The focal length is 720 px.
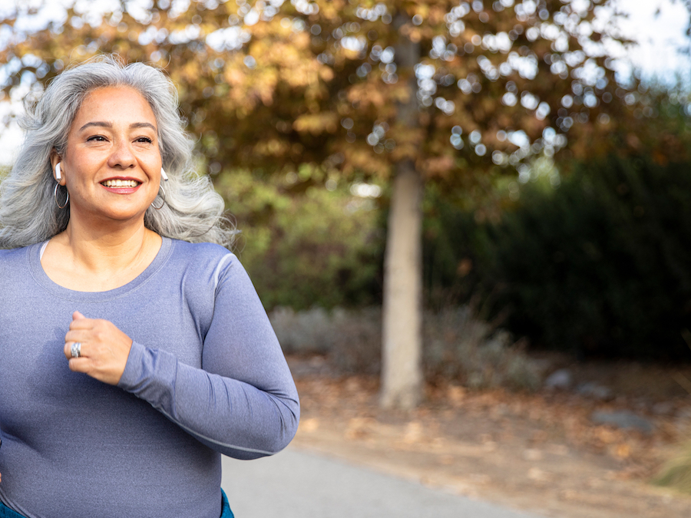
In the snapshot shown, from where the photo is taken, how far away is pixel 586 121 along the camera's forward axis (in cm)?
838

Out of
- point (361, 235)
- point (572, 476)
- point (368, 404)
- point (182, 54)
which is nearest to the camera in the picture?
point (572, 476)

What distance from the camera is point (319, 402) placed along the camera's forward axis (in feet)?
30.6

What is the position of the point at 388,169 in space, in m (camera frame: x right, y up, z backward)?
(0.48, 0.99, -8.00)

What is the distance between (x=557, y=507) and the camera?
17.0ft

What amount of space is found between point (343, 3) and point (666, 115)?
22.8ft

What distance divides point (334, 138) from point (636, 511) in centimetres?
519

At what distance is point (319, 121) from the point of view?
302 inches

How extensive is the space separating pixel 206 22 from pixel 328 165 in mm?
2889

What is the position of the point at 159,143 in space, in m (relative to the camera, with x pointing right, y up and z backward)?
(-0.45, 0.28, -1.71)

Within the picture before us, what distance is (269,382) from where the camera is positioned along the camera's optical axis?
1530mm

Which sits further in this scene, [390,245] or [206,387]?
[390,245]

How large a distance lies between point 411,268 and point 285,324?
21.7 feet

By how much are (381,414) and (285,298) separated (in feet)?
28.3

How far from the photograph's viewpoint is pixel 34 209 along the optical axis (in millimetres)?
1806

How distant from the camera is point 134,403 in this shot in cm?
151

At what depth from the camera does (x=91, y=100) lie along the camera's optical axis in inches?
63.9

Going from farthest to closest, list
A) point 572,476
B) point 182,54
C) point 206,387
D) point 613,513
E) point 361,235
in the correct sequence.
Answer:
point 361,235 > point 182,54 > point 572,476 > point 613,513 > point 206,387

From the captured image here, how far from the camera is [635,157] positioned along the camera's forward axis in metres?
10.9

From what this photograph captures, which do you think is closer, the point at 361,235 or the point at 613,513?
the point at 613,513

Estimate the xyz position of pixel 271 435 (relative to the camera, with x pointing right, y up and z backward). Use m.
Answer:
(-0.15, -0.37, -1.50)

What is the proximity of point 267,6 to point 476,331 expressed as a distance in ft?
18.1

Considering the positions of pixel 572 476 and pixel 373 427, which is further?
pixel 373 427
